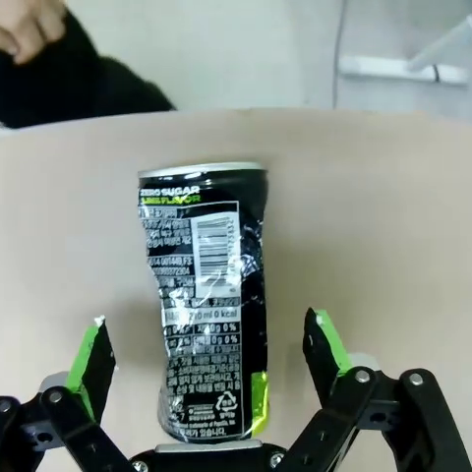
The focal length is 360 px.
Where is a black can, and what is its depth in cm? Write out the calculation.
Position in the image: (206, 304)
Edges: (161, 303), (265, 302)
Span in pixels = √((265 - 161)² + (303 - 302)²) = 104 px
True span ≈ 3.4 cm
Depth = focal length · true span / span in pixels = 360 · 3.4 / 104 = 11.8 cm
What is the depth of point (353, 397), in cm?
8.1
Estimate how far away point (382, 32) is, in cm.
80.3
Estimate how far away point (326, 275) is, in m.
0.13
